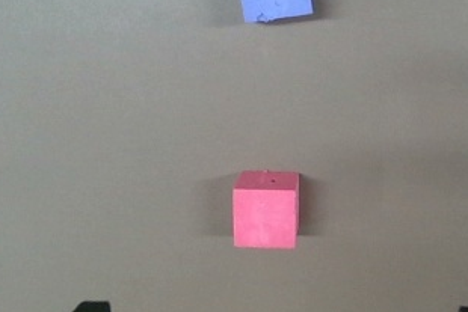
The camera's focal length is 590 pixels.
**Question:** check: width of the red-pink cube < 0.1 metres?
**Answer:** yes

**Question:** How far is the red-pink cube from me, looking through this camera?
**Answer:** about 0.560 metres

